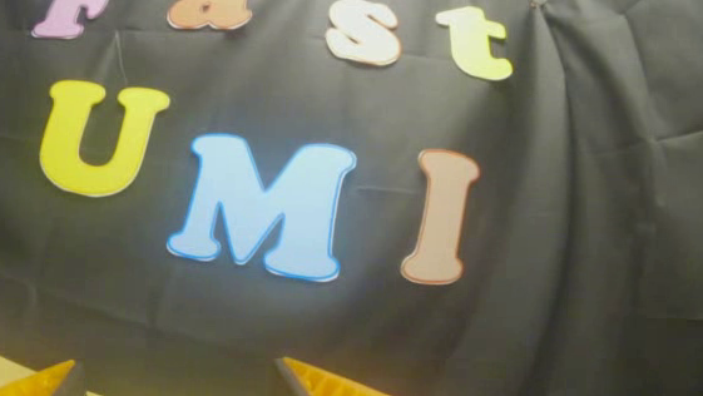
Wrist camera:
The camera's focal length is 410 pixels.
closer one (the spot at (x=25, y=283), the spot at (x=174, y=43)) ... The spot at (x=25, y=283).
line length the spot at (x=354, y=130) to the spot at (x=515, y=293) ... 558 millimeters.
range to the spot at (x=515, y=293) ... 835 millimeters.
the spot at (x=354, y=130) depth (from camera) ... 903 millimeters.
dist the spot at (x=89, y=45) to the spot at (x=174, y=43) ... 263 millimeters.
farther of the spot at (x=189, y=238) and the spot at (x=89, y=45) ... The spot at (x=89, y=45).
measured distance the spot at (x=189, y=238) to the spot at (x=25, y=283) ... 409 millimeters.
